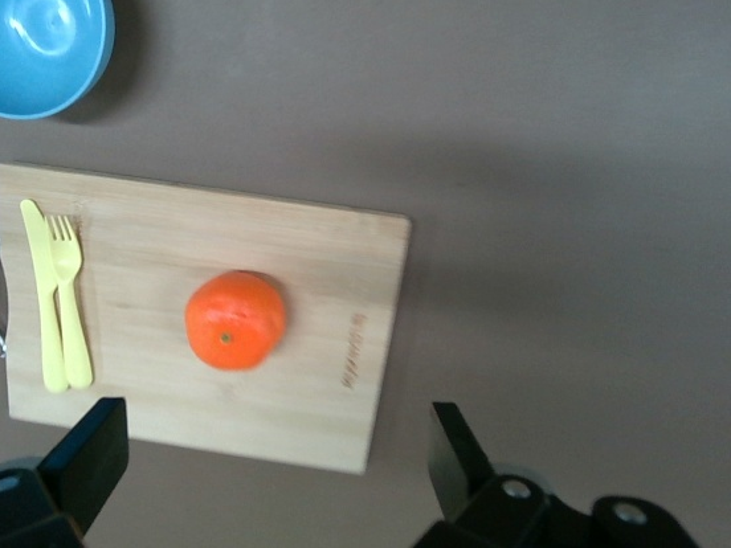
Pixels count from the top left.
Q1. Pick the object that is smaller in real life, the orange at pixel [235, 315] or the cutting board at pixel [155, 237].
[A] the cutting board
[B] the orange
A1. [B] the orange

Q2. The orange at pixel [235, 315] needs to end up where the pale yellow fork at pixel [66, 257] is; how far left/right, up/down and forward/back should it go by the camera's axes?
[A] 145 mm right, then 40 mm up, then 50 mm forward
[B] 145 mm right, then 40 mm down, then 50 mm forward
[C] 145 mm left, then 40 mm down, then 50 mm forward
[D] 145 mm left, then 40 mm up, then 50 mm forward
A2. [D] 145 mm left, then 40 mm up, then 50 mm forward

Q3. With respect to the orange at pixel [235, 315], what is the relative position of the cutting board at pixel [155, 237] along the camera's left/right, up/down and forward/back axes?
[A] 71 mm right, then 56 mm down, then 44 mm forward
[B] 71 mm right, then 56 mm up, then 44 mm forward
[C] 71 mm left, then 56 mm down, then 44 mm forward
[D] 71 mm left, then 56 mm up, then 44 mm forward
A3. [D] 71 mm left, then 56 mm up, then 44 mm forward

